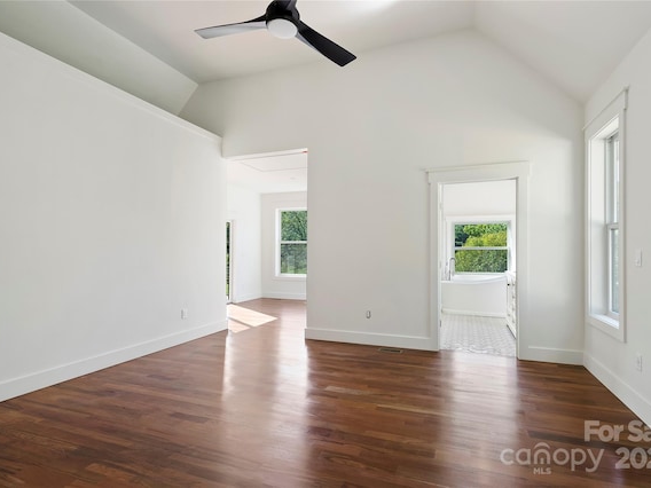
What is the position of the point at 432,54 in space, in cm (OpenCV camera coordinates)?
(125, -221, 427)

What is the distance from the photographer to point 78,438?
231cm

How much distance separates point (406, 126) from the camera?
14.3 feet

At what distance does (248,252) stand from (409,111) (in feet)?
18.5

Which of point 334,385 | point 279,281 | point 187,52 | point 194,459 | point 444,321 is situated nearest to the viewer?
point 194,459

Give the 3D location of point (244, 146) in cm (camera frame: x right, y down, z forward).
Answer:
(-113, -137, 522)

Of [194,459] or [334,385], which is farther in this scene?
[334,385]

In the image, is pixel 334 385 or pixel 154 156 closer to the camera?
pixel 334 385

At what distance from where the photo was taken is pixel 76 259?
136 inches

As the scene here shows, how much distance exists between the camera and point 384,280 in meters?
4.46

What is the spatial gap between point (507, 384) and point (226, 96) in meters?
4.97

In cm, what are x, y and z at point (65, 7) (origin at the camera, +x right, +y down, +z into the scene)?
(-243, -222, 355)

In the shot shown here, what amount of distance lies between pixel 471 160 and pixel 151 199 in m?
3.65

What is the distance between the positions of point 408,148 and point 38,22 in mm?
3838

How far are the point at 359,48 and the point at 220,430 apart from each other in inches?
169

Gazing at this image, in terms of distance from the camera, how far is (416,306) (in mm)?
4307

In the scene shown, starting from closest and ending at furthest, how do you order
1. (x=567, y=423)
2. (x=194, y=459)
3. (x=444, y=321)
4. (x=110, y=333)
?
(x=194, y=459) → (x=567, y=423) → (x=110, y=333) → (x=444, y=321)

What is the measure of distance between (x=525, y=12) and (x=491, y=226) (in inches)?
192

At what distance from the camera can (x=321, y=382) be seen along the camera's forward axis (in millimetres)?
3229

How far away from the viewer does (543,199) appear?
150 inches

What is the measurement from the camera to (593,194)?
3497 millimetres

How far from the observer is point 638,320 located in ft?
8.44
